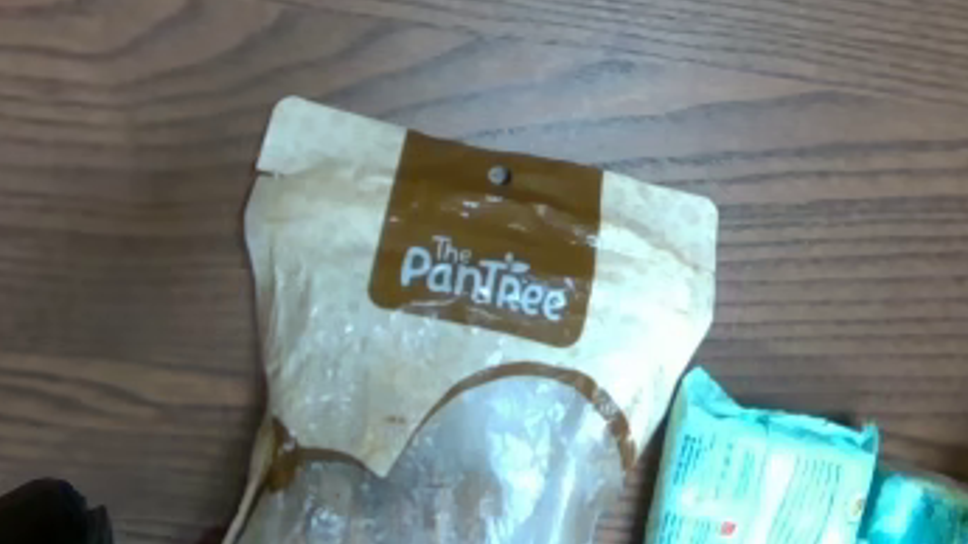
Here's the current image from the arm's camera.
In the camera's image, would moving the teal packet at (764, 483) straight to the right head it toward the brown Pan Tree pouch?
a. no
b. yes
a
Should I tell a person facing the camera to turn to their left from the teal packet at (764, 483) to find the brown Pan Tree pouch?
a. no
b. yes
a
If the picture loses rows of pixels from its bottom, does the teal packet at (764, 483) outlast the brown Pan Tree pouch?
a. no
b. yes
a
